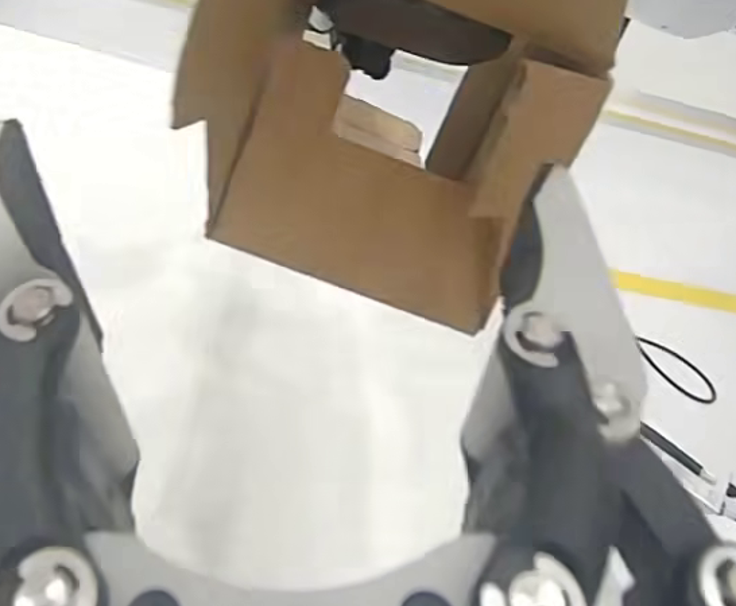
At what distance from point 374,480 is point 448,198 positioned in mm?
198

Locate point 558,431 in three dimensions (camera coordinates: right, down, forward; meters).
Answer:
(0.023, 0.015, 0.083)

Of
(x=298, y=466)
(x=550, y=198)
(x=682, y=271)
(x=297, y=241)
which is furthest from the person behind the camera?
(x=682, y=271)

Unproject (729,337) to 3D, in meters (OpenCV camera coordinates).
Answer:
(0.986, 0.088, 1.890)

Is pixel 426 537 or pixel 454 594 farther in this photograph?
pixel 426 537

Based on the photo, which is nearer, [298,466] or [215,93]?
[215,93]

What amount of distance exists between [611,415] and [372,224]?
3.79 inches

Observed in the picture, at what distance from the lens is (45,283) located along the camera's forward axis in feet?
0.290

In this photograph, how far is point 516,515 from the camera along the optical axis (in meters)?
0.076

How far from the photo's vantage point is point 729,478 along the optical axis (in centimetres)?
142.8

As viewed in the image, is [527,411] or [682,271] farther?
[682,271]

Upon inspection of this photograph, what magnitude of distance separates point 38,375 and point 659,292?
2.089 meters

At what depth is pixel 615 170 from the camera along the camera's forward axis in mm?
2664

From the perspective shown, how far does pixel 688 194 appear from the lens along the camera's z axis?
2.678m

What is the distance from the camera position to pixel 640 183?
2626 mm

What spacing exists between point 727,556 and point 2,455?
0.083m

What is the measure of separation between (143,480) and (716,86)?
3.918 meters

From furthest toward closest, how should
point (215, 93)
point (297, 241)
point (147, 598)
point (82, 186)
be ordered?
point (82, 186) > point (297, 241) > point (215, 93) > point (147, 598)

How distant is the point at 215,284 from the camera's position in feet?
1.295

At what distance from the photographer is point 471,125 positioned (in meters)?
0.170

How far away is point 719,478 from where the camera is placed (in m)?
1.420

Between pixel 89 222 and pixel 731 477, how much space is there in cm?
142.7

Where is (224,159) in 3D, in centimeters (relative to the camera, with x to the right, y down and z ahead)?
(-3.6, -3.6, 15.9)
